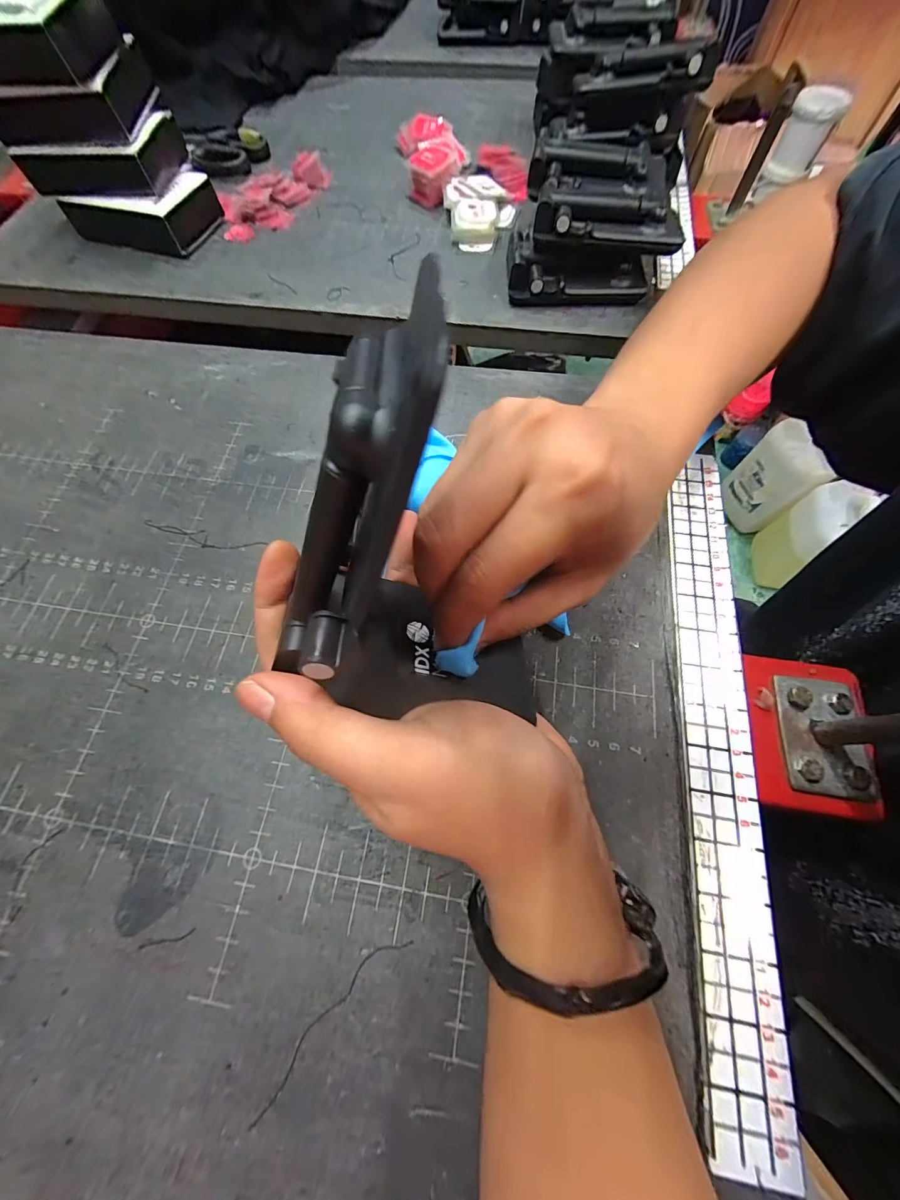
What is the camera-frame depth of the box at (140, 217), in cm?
34.9
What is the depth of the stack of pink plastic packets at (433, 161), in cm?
38.2
